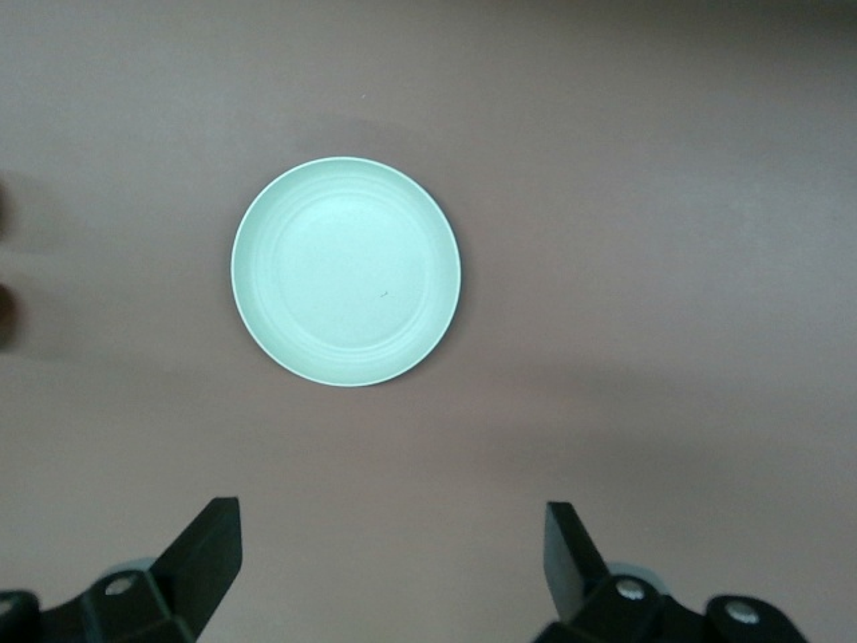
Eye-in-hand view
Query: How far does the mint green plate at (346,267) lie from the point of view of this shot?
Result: approx. 530 mm
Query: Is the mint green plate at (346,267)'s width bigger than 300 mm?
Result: no
